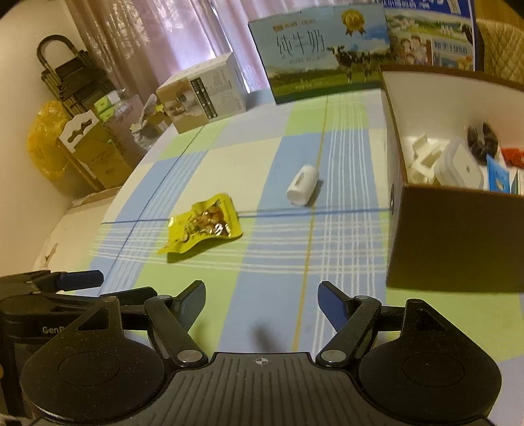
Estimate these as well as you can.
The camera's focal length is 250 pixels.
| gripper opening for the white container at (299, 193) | 3 centimeters |
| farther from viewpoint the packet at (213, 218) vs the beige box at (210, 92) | the beige box |
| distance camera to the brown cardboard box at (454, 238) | 12 centimeters |
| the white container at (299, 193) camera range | 27 centimeters |
